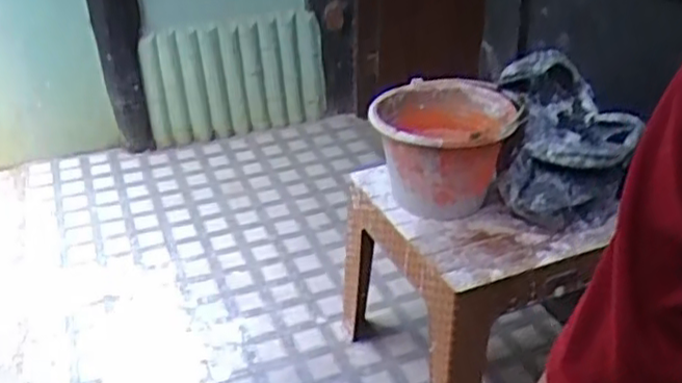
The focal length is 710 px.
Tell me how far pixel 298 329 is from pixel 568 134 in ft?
2.610

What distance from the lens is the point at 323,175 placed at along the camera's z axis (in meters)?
2.185

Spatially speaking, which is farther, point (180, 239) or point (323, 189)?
point (323, 189)

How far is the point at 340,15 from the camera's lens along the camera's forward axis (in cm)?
207.3

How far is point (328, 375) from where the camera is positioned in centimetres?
159.5

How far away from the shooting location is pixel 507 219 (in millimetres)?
1336

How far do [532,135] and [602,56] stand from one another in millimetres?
234

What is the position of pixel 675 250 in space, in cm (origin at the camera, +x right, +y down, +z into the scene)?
(12.0, 2.1, 25.7)

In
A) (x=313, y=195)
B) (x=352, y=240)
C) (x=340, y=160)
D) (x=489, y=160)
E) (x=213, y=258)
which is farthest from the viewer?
(x=340, y=160)

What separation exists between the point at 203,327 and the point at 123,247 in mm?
363

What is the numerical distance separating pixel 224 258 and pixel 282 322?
10.26 inches

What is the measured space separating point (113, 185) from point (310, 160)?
1.932 feet

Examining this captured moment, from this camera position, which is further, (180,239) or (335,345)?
(180,239)

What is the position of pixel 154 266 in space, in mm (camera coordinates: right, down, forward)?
(-475, 192, 1820)

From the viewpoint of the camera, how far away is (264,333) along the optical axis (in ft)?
5.524

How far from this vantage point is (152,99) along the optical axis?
2.048 m

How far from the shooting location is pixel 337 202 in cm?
211.8

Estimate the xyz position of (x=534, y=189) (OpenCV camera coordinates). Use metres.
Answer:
(0.346, -0.003, 1.275)

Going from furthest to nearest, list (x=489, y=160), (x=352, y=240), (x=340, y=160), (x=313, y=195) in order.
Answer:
(x=340, y=160), (x=313, y=195), (x=352, y=240), (x=489, y=160)

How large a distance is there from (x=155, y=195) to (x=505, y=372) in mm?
1069

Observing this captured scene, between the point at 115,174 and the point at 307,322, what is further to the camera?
the point at 115,174

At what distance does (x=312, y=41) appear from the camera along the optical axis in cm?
189.5

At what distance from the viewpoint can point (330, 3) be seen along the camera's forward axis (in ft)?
6.377
